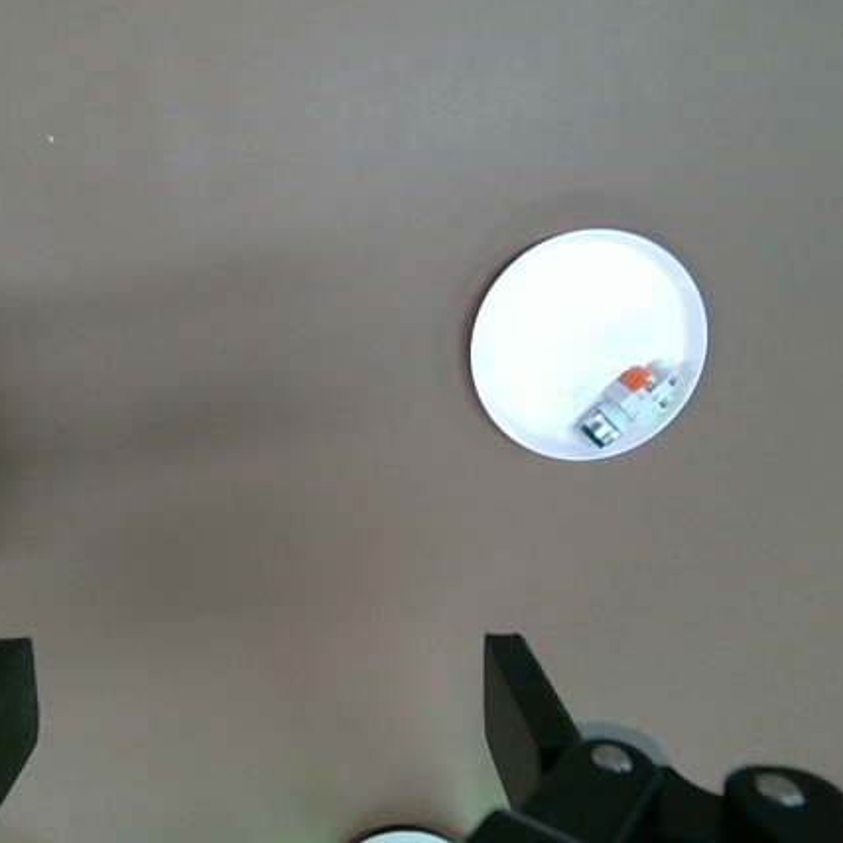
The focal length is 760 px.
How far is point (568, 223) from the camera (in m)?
0.590
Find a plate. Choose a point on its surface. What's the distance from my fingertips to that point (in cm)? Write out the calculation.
Where the fingertips would meet: at (259, 650), depth ≈ 16.4 cm
Plate: at (595, 302), depth ≈ 60.0 cm
Ahead = object depth − fingertip depth = 60.0 − 16.4 = 43.6 cm
Right of the fingertips ≈ 23.6 cm
Down from the fingertips ≈ -11.6 cm
Total distance = √(ahead² + right² + down²) = √(43.6² + 23.6² + (-11.6)²) = 50.9 cm
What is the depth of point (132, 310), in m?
0.608
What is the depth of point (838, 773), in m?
0.712
